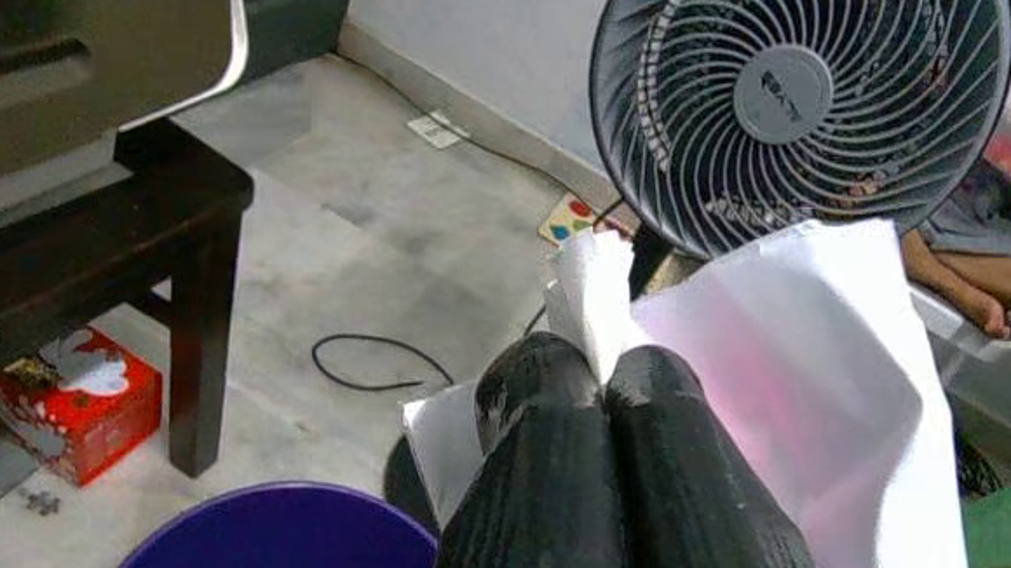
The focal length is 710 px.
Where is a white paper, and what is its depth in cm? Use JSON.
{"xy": [799, 330], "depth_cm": 11.0}
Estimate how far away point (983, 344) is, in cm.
103.0
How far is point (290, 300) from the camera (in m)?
1.064
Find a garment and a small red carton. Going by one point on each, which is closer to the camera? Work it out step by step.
Garment: at (968, 225), depth ≈ 102.6 cm
Small red carton: at (81, 401), depth ≈ 75.3 cm
Comparison: 75.3 < 102.6
Answer: small red carton
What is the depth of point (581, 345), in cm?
8.9
